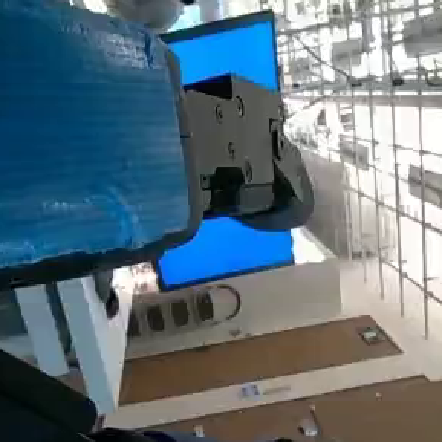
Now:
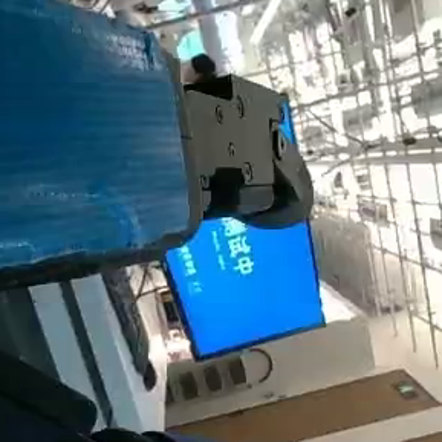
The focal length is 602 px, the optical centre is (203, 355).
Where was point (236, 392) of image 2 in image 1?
[202, 327]
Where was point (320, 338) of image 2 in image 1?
[289, 278]
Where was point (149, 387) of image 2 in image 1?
[110, 314]
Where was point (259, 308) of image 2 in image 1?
[228, 241]
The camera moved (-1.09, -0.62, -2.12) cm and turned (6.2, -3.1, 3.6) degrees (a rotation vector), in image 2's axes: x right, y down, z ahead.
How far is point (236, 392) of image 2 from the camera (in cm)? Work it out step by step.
Match in image 1: (202, 327)
Lens distortion: small
Corrected for the turn = (202, 327) rotated by (-6.2, 3.1, -3.6) degrees = (235, 391)
Disparity in x = 235 − 236 = -1 px, too small to triangulate
Depth ≈ 494.3 cm
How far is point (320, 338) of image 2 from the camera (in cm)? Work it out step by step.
Match in image 1: (289, 278)
Lens distortion: small
Corrected for the turn = (289, 278) rotated by (-6.2, 3.1, -3.6) degrees = (319, 337)
Disparity in x = 319 − 320 = -1 px, too small to triangulate
Depth ≈ 488.9 cm
